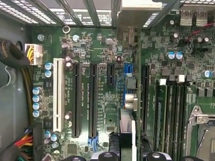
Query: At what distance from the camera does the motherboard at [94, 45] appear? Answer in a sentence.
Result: The image puts the motherboard at [94, 45] at a depth of 230 millimetres.
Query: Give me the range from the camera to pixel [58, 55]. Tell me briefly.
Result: The camera is separated from pixel [58, 55] by 232 millimetres.
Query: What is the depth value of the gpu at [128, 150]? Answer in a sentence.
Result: Along the camera's viewing axis, the gpu at [128, 150] is 123 millimetres out.
